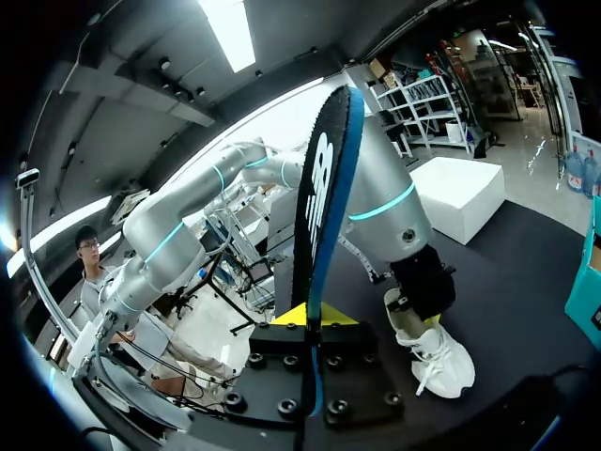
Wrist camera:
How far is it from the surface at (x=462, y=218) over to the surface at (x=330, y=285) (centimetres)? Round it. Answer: Somewhere around 50 cm.
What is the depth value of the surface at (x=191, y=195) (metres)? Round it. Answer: The surface at (x=191, y=195) sits about 0.34 m away.
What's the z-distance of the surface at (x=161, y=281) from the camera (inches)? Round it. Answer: Roughly 11 in from the viewpoint.
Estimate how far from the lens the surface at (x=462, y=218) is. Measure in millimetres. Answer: It's 436 mm away.
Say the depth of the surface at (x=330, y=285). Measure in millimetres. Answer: Somewhere near 703 mm.
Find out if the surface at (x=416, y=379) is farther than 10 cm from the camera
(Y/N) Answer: Y
